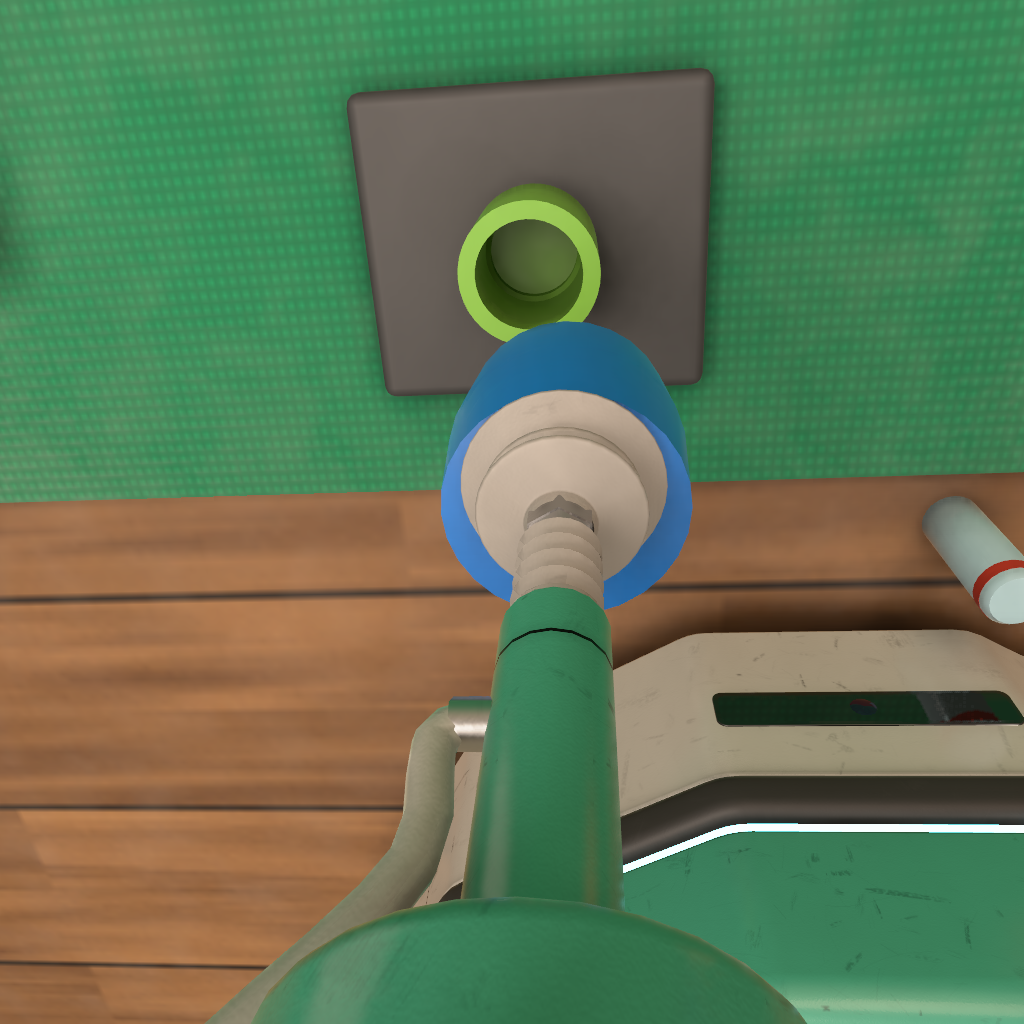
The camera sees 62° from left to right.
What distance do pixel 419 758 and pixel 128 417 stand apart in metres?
0.41

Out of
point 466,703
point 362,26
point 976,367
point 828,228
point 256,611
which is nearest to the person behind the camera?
point 466,703

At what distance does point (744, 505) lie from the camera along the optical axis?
0.47 metres

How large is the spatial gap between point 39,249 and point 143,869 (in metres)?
0.46

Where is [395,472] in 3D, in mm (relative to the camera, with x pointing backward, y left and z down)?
(-467, 65, -22)

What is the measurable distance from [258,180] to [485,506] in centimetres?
30.0

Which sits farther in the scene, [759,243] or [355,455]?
[355,455]

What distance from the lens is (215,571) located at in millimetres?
510

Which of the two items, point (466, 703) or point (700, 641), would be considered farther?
point (700, 641)

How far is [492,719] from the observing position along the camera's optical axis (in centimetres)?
11.2

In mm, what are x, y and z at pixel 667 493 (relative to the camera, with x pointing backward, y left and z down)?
(-184, -34, -4)

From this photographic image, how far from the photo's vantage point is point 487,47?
0.37m

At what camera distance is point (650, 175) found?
1.220 feet

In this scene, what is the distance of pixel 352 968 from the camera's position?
0.06 metres

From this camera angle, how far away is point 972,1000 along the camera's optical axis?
0.28 meters

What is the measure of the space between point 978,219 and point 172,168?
0.38 meters

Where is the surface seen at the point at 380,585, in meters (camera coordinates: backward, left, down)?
(-0.508, 0.079, 0.044)

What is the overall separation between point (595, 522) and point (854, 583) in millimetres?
369

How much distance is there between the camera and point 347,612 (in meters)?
0.52

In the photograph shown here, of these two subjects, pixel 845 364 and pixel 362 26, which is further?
pixel 845 364

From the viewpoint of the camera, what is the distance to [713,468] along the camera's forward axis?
1.490 ft

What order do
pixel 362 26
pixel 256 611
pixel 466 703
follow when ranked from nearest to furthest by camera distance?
pixel 466 703 < pixel 362 26 < pixel 256 611

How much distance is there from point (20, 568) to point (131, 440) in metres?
0.13
